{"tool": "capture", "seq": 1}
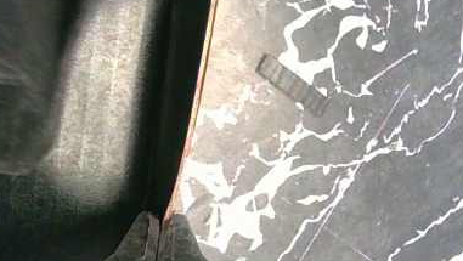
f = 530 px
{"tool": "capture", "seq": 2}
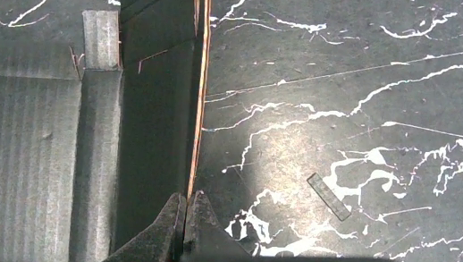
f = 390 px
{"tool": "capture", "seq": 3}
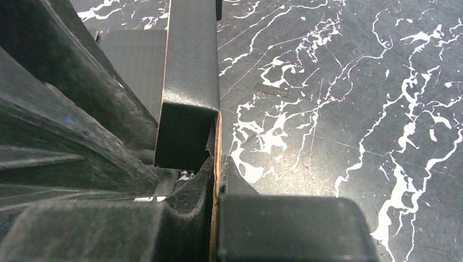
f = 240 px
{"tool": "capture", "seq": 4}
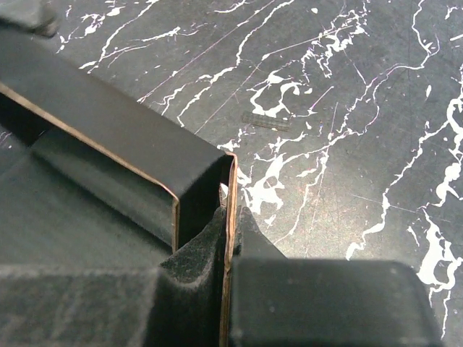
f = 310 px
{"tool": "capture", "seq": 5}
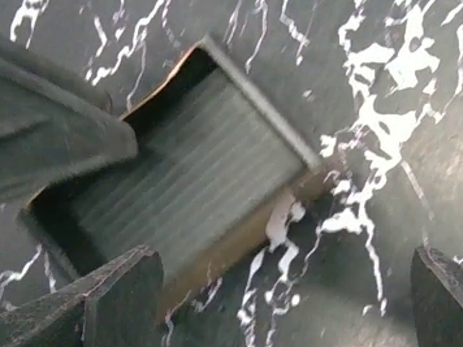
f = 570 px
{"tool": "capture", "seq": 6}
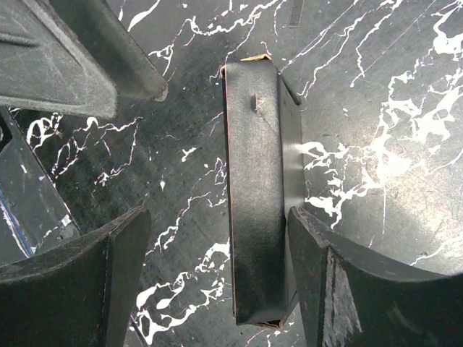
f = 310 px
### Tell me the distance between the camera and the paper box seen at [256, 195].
14.3cm

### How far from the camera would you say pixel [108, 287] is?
9.9cm

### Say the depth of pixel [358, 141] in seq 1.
19.5cm

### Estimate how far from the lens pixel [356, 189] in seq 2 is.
21.6cm

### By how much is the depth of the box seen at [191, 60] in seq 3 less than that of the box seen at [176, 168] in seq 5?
19.3cm

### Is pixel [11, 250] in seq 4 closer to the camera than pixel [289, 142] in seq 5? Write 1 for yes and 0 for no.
1

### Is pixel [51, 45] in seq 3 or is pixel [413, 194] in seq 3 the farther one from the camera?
pixel [413, 194] in seq 3

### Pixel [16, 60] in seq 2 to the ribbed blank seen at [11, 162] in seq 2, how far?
6.2cm

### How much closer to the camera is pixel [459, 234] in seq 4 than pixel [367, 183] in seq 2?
4.4cm

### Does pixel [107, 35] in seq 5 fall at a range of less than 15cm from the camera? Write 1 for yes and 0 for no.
0

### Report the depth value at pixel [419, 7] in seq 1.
20.0cm

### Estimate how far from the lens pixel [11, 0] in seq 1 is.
8.0cm

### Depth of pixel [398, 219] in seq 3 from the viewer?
16.4cm

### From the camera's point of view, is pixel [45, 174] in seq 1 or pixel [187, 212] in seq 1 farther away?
pixel [187, 212] in seq 1

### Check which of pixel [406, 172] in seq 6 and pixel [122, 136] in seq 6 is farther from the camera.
pixel [122, 136] in seq 6

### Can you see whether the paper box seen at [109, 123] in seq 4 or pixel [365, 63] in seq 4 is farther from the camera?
pixel [365, 63] in seq 4

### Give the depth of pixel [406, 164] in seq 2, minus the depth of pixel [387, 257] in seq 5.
-4.4cm

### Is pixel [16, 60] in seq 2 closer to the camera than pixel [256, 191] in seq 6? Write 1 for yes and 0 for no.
0

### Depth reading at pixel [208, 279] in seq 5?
29.3cm

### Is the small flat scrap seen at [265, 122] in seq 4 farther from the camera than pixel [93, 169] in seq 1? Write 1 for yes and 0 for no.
1

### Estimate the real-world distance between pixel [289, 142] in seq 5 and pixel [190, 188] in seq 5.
5.7cm

